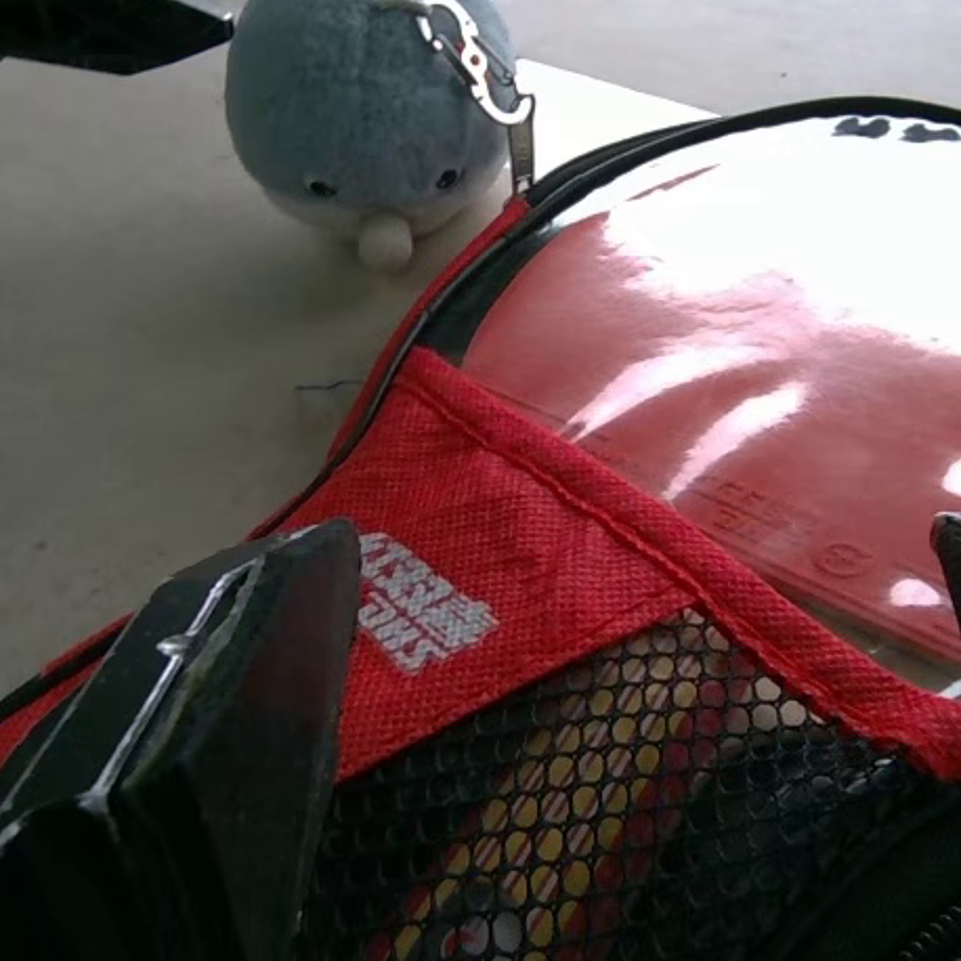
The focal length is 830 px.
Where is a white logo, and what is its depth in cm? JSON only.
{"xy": [414, 609], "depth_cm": 12.4}
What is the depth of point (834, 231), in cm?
17.4
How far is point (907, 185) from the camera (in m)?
0.18
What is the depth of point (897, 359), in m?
0.15
